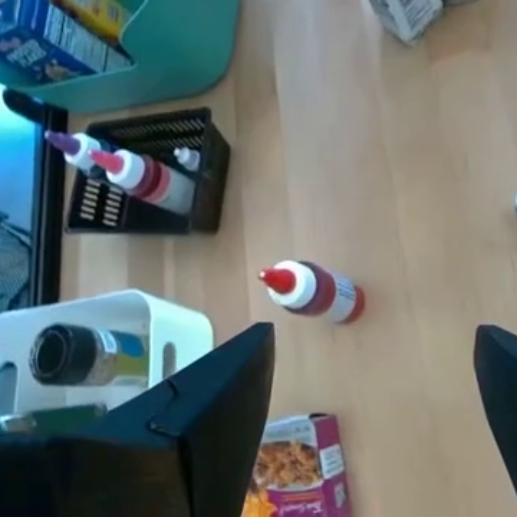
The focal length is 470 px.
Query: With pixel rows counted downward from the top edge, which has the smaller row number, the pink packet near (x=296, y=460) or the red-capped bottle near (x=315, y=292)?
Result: The red-capped bottle.
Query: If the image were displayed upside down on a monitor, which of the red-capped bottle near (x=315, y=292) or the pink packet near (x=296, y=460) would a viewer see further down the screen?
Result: The red-capped bottle.
